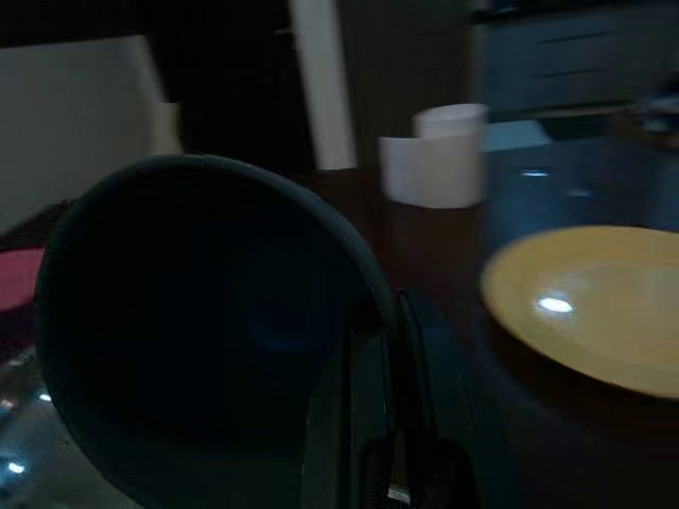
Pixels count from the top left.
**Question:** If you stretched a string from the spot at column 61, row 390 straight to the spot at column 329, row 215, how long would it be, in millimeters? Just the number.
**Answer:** 84

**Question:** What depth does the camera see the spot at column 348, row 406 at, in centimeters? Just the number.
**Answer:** 7.1

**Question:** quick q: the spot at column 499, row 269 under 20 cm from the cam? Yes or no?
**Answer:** No

